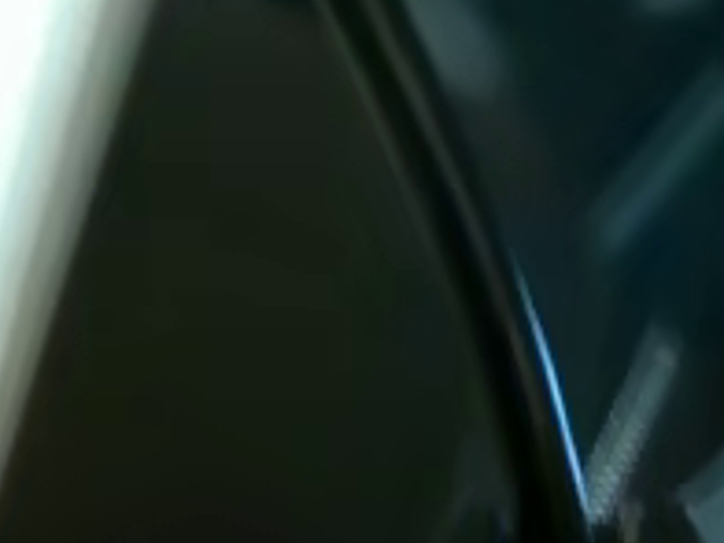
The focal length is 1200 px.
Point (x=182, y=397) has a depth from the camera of 120.4 centimetres.
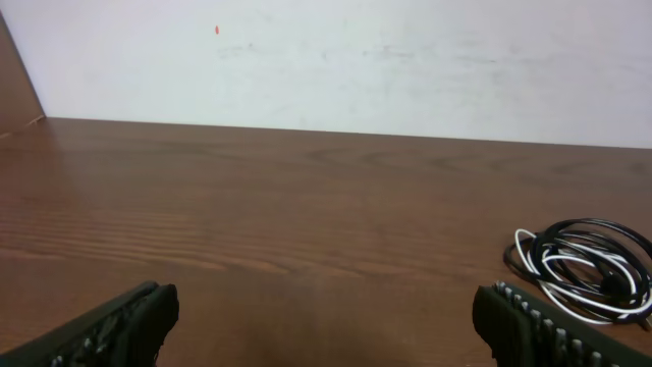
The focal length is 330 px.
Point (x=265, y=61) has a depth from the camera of 55.9 centimetres.
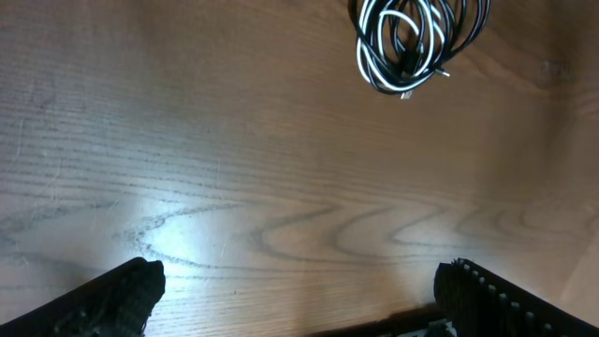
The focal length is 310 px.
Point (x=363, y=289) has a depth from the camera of 42.7 centimetres.
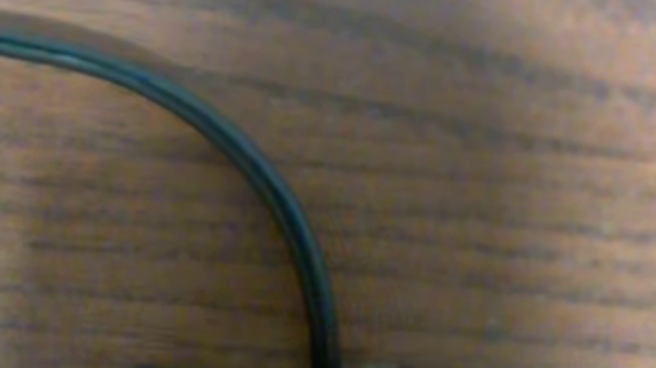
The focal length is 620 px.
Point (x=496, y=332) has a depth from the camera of 10.5 centimetres.
